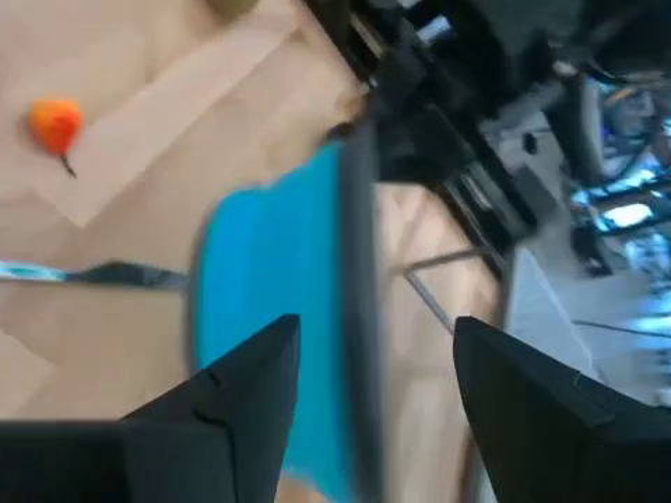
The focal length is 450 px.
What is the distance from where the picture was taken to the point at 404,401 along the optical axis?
0.523 metres

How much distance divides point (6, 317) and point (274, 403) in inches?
10.42

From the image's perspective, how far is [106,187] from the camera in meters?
0.331

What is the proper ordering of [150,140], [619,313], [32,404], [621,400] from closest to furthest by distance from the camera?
1. [621,400]
2. [32,404]
3. [150,140]
4. [619,313]

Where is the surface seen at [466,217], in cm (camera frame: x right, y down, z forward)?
(20.8, -5.4, 71.7)

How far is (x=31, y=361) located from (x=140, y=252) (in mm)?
100

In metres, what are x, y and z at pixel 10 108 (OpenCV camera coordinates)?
(-0.212, -0.094, 0.297)

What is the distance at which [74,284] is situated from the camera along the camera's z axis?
0.301m

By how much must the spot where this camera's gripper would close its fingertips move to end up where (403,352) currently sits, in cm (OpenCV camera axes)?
(6.9, 10.2, 43.3)

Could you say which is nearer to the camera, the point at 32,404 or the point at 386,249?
the point at 32,404

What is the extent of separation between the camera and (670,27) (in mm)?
201

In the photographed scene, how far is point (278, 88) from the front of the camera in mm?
491

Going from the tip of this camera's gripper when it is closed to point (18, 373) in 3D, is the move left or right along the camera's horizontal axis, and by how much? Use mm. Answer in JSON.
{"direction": "left", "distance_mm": 199}

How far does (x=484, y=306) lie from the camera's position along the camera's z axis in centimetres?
72.6

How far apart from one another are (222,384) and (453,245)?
0.659 metres

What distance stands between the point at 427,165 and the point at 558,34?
8.9cm

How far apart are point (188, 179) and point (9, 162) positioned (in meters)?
0.125

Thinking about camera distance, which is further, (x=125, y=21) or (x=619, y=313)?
(x=619, y=313)

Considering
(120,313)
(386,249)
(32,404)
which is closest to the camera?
(32,404)

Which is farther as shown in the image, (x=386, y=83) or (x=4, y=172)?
(x=4, y=172)

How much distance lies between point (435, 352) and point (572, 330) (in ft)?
0.548

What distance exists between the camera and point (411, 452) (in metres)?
0.511

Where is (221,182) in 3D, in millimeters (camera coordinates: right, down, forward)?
(-101, -62, 407)

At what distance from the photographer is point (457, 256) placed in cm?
53.6

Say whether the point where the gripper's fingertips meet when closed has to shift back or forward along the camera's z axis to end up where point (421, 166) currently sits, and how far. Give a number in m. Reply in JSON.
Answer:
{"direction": "forward", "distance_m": 0.152}

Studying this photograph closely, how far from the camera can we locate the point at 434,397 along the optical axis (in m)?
0.568

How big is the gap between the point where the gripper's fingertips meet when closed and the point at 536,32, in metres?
0.177
